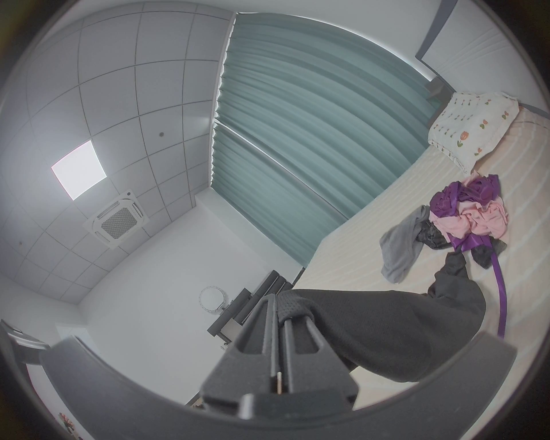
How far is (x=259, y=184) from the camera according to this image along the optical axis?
241.1 centimetres

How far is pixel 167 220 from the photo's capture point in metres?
2.809

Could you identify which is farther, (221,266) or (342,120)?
(221,266)

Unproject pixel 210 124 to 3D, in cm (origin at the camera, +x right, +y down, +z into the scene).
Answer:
(-107.8, -161.9, 212.7)

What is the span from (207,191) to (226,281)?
207.2 cm

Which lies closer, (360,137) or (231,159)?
(360,137)

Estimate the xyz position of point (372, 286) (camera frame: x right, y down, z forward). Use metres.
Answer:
(0.404, 0.274, 0.513)

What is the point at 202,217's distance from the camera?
325.8 centimetres

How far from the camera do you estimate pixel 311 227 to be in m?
2.315

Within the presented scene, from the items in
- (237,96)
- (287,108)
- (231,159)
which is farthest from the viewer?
(231,159)

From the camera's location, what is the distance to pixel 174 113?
1481 millimetres

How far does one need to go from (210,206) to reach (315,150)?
2.518 m

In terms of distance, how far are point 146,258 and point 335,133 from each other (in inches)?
152.54

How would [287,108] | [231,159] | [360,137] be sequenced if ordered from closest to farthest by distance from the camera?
[360,137]
[287,108]
[231,159]

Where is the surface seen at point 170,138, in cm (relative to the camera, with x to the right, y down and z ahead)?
(-151.0, -118.1, 170.3)

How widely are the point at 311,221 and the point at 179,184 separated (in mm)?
2502

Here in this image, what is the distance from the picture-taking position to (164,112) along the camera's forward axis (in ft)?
4.416

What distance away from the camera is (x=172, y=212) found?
279.9 centimetres

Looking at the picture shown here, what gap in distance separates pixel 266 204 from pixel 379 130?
6.509ft

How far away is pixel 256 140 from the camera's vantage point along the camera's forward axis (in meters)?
1.924

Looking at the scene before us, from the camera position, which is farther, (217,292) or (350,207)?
(217,292)

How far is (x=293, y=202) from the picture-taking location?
2.219m

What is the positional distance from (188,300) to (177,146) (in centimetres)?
271.8
